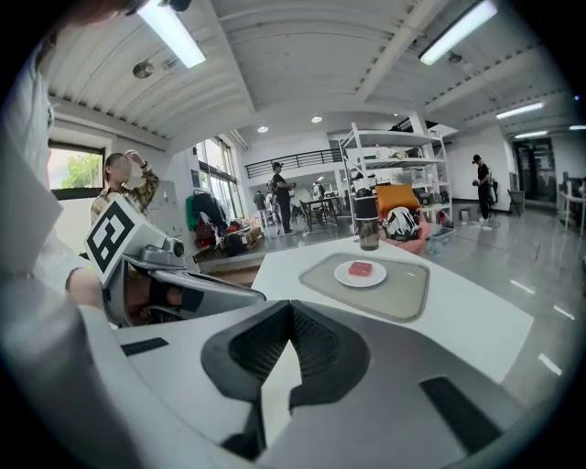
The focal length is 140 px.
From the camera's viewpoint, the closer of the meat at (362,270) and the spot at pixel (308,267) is the meat at (362,270).
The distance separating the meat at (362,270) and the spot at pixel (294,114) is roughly 2745 mm.
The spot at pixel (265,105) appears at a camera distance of 1844 mm.
